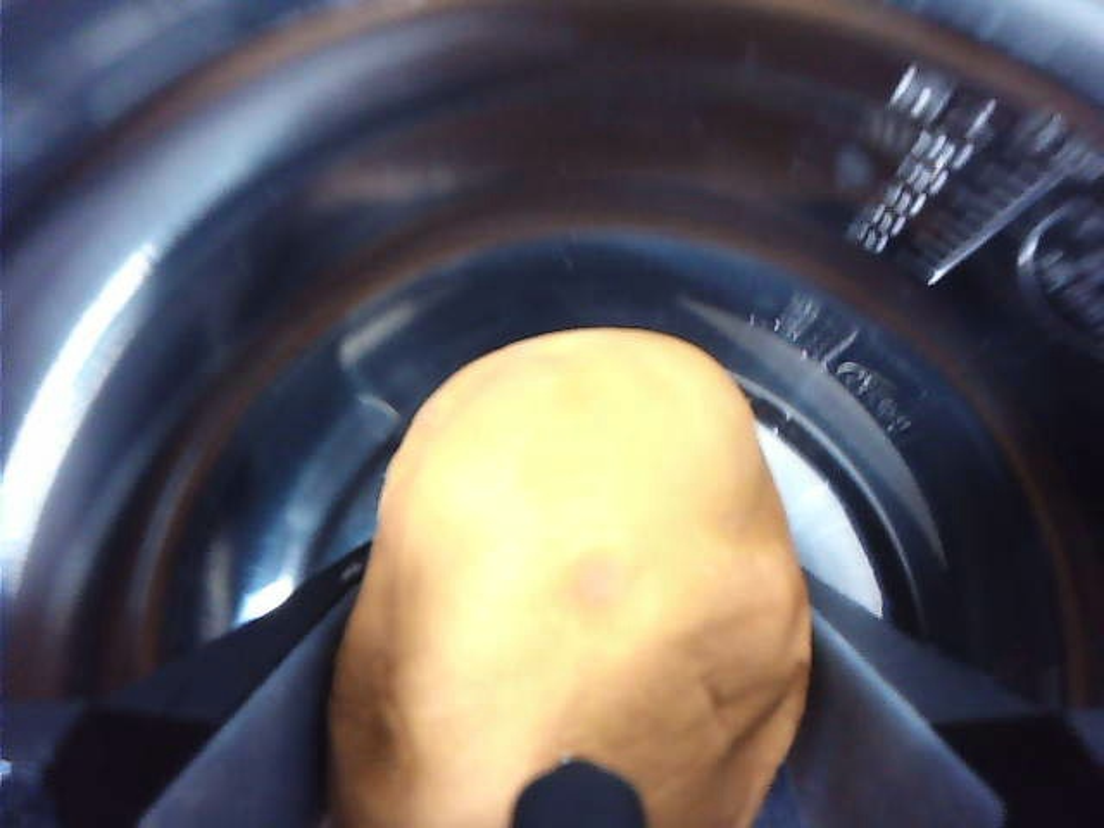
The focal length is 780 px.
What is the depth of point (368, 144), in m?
0.131
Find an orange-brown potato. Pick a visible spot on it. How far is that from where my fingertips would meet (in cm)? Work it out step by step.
Where the fingertips would meet: pixel (564, 561), depth ≈ 13.4 cm
Orange-brown potato: pixel (583, 587), depth ≈ 7.7 cm
Ahead = object depth − fingertip depth = 7.7 − 13.4 = -5.7 cm
Right of the fingertips ≈ 0.2 cm
Down from the fingertips ≈ -0.8 cm
Distance = √(ahead² + right² + down²) = √((-5.7)² + 0.2² + (-0.8)²) = 5.8 cm
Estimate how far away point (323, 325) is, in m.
0.158
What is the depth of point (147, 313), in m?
0.138
